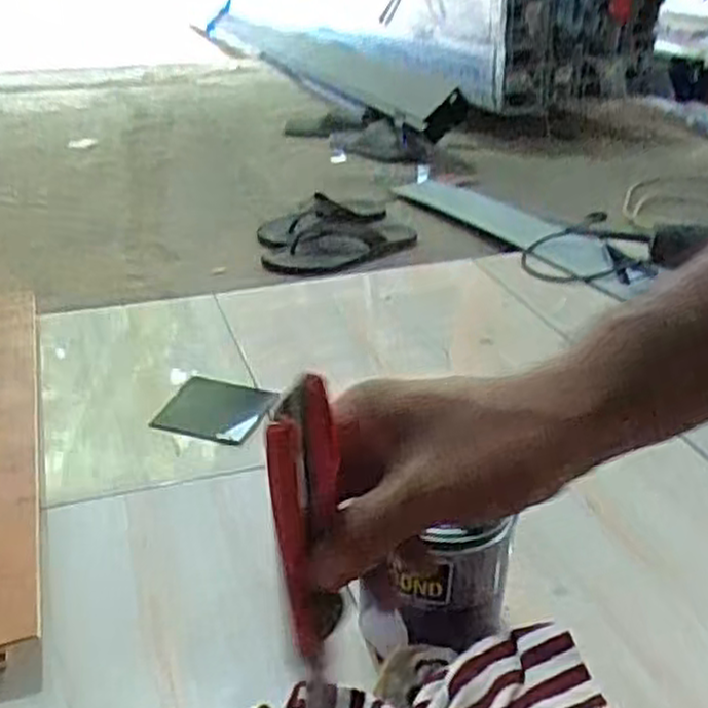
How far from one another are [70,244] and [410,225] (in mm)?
583

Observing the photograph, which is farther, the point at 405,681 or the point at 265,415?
the point at 265,415

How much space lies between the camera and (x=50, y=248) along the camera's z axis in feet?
4.32

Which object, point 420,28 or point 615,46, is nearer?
point 615,46

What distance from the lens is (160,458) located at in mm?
776

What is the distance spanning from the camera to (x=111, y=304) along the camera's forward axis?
3.613 feet

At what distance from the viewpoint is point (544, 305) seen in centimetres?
107.9

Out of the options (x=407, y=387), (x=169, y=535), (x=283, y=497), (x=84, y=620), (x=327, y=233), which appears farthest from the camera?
(x=327, y=233)

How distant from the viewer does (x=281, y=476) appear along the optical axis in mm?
305

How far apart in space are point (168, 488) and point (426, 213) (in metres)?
0.89

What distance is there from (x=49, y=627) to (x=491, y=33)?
158.5 centimetres

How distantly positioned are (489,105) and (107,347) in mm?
1103

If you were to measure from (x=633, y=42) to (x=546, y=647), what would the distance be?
1.77 m

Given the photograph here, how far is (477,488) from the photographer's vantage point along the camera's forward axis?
31.3 centimetres

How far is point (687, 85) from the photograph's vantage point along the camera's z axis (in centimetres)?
186.9

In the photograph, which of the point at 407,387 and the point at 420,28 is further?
the point at 420,28

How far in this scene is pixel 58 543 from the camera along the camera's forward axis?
0.67 meters

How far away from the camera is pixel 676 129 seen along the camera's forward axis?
2103 mm

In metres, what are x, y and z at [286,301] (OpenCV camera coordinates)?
(-0.102, -0.079, 1.195)

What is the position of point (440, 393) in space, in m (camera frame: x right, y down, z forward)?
(0.036, 0.016, 0.333)

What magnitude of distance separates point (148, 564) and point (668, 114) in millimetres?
1931

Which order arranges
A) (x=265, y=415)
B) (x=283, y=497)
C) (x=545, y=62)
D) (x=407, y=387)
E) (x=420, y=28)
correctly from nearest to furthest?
(x=283, y=497) → (x=407, y=387) → (x=265, y=415) → (x=545, y=62) → (x=420, y=28)

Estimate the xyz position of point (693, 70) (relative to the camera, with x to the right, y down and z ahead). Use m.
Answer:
(0.782, -0.655, 1.858)
